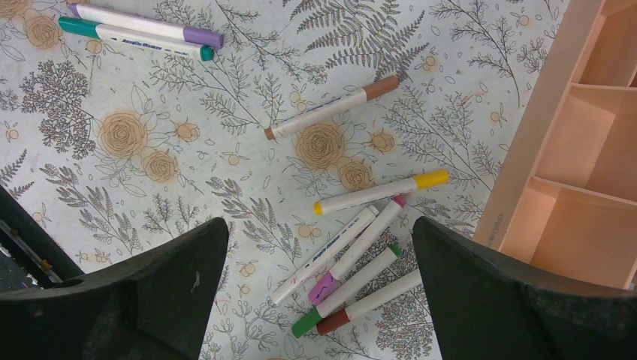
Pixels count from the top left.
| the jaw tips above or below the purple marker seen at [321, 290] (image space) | above |
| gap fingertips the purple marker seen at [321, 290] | 159 mm |
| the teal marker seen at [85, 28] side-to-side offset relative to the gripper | 193 mm to the left |
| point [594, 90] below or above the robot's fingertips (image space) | above |
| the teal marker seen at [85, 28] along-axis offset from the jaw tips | 185 mm |
